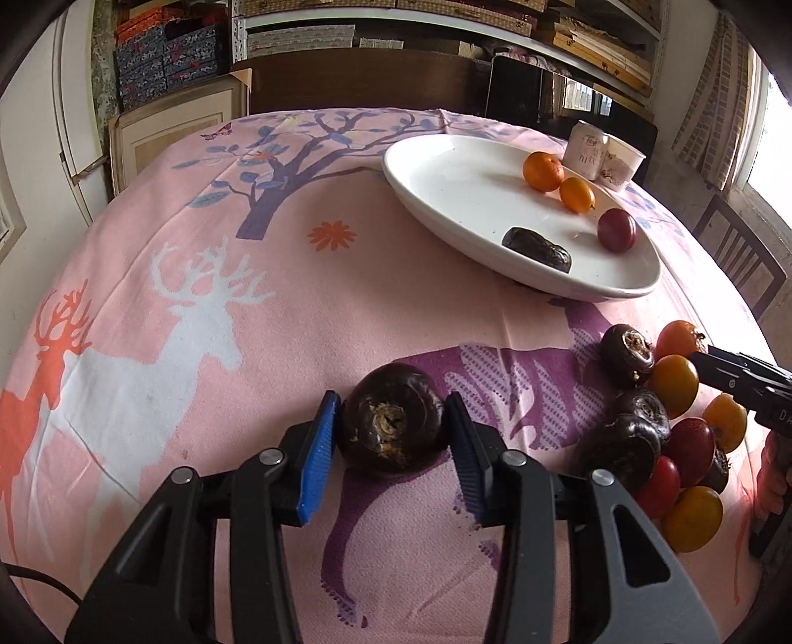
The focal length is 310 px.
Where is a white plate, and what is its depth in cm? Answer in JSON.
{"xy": [463, 186], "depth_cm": 25.4}
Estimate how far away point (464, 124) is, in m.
0.441
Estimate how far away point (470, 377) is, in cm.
14.0
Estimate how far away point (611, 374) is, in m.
0.142
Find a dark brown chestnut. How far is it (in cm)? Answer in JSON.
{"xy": [625, 446], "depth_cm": 8.8}
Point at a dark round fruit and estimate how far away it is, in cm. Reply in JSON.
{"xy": [391, 432], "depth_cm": 10.2}
